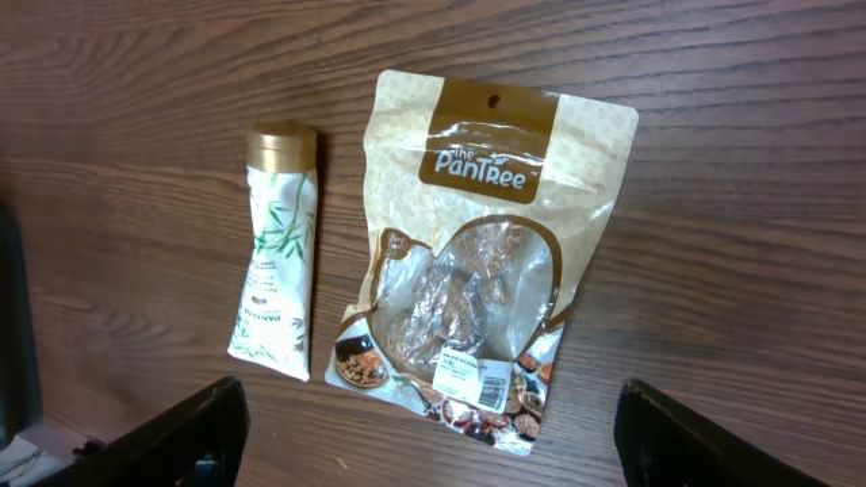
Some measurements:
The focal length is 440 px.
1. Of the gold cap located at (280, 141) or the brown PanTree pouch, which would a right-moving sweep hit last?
The brown PanTree pouch.
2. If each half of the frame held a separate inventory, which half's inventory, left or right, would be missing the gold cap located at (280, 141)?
Right.
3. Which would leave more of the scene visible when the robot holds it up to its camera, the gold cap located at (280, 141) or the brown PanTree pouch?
The gold cap.
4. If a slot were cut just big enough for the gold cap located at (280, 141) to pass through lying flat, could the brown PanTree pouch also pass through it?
No.
